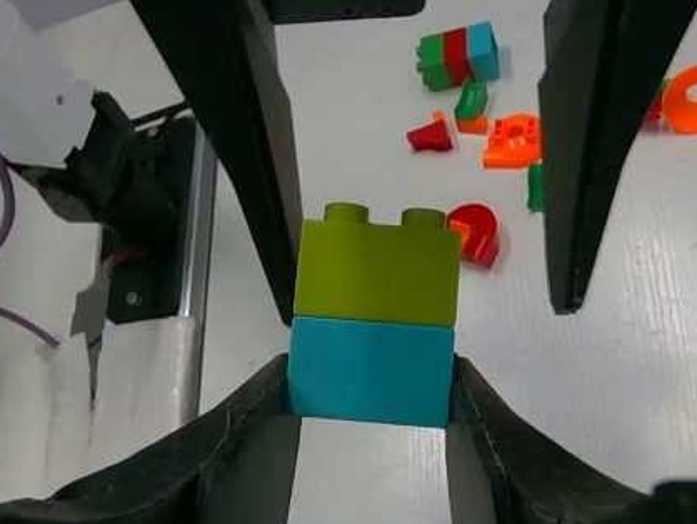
Query: Work out how far point (516, 80) is from the lime brick at pixel (374, 272). I need it in centimetres. Use a full sentence.
Result: The distance separating point (516, 80) and the lime brick at pixel (374, 272) is roughly 43.6 centimeters.
Query: Tell me how far into the scene the lime brick at pixel (374, 272) sits, measured from the camera. I need it in centimetres. Use a full sentence.
Result: The camera sees the lime brick at pixel (374, 272) at a depth of 12.5 centimeters.
Query: How far is point (64, 371) from point (164, 129) in centimetres? Tell me briefly.
Result: Straight-line distance, point (64, 371) to point (164, 129): 23.9 centimeters.
Query: Need depth of point (516, 80) from the camera. I need it in centimetres. Use a full sentence.
Result: From where the picture was taken, point (516, 80) is about 51.6 centimeters away.
Query: If I'm looking through this camera, how far away is point (64, 371) in centimetres? Use a full sentence.
Result: Point (64, 371) lies at roughly 58.9 centimeters from the camera.
